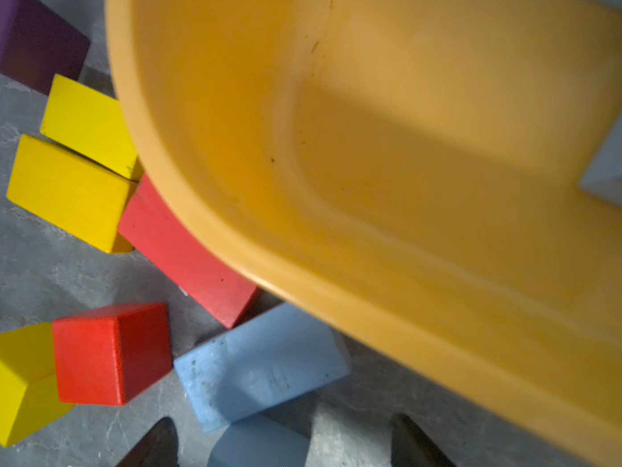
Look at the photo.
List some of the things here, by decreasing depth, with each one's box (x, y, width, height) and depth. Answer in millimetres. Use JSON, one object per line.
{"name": "yellow block", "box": [7, 135, 130, 118], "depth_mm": 122}
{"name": "yellow block", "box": [40, 75, 103, 105], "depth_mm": 121}
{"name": "red block", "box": [118, 175, 142, 154], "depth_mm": 114}
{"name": "red block", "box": [53, 303, 120, 103], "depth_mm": 102}
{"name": "blue block", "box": [174, 304, 176, 129], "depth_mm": 102}

